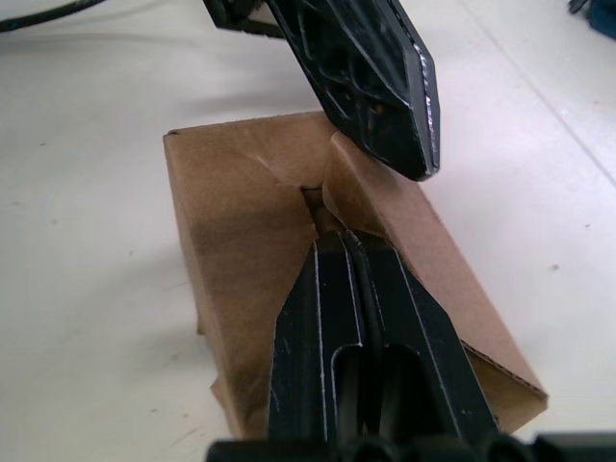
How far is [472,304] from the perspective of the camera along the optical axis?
0.094 metres

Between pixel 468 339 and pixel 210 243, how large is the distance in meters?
0.067

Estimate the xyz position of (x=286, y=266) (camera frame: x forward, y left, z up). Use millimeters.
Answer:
(99, 6, -10)

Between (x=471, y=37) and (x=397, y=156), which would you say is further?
(x=471, y=37)

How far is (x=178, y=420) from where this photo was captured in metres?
0.114

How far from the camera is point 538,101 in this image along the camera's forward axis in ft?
0.850

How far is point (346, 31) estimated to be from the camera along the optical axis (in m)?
0.093

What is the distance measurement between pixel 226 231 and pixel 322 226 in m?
0.028

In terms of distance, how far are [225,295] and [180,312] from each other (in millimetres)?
47

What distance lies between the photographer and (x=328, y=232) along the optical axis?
4.00 inches

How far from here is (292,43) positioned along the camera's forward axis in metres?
0.104

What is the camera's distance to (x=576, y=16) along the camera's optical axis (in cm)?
34.0

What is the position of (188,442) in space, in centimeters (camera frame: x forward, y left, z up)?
(11.1, 3.6, -6.4)

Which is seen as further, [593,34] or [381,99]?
[593,34]

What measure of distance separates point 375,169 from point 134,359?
0.318 ft

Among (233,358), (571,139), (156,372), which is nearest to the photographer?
(233,358)

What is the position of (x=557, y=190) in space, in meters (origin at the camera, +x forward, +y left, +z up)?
(0.214, -0.143, 0.022)

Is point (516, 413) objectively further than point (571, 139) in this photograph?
No

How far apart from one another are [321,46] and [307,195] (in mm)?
41

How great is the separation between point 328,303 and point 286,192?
0.052 m

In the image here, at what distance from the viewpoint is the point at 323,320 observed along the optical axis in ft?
0.208

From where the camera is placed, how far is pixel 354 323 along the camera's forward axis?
6.4cm

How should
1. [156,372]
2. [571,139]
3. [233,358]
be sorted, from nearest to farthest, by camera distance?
[233,358], [156,372], [571,139]
